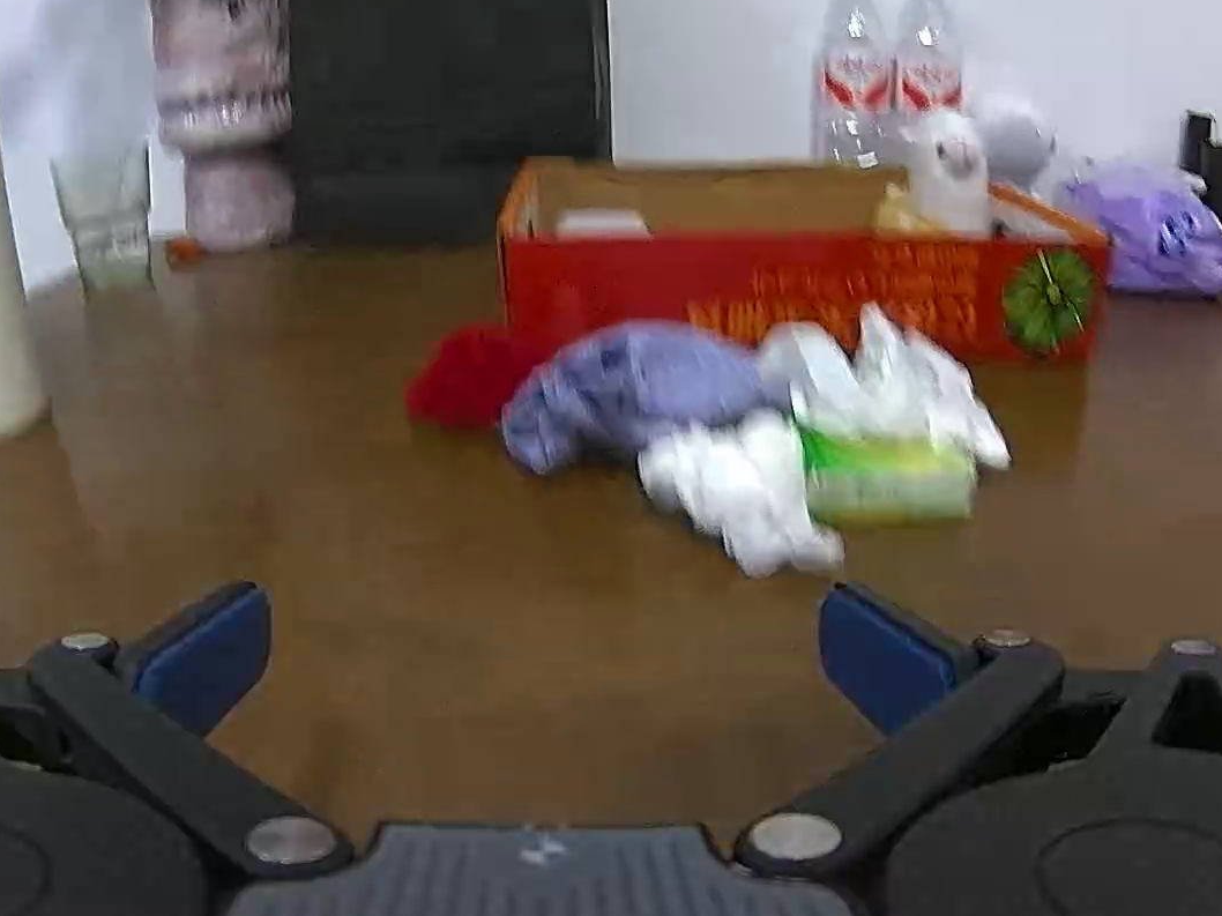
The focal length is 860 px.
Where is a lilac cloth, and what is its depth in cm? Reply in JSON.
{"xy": [624, 386], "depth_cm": 29.2}
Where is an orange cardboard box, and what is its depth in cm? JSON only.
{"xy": [753, 250], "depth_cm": 38.7}
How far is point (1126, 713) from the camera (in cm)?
6.8
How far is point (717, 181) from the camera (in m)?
0.591
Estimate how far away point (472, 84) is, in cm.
62.1
